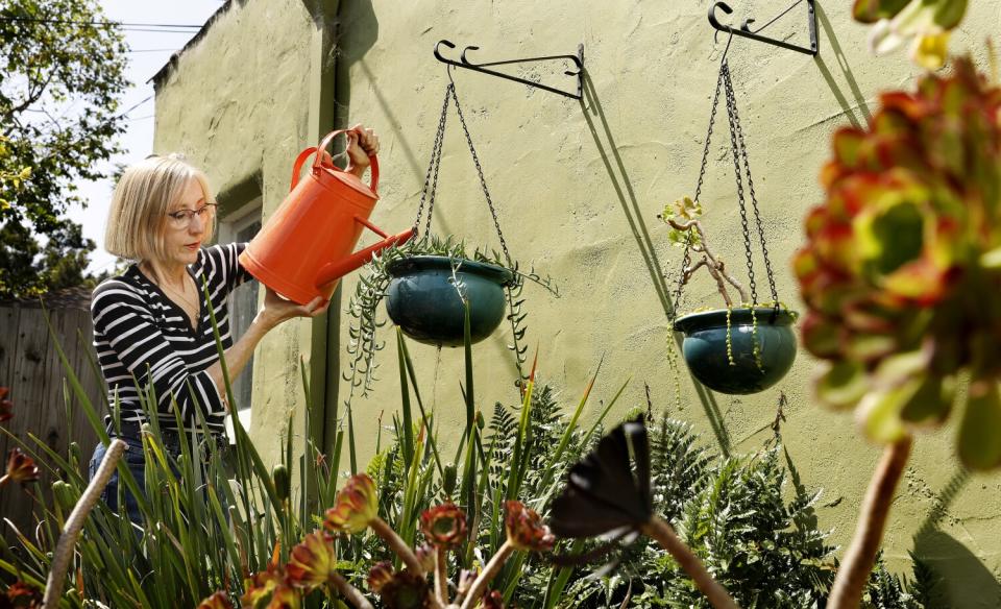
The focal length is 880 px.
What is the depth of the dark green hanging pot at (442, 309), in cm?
190.9
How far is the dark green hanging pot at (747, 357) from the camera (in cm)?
163.6
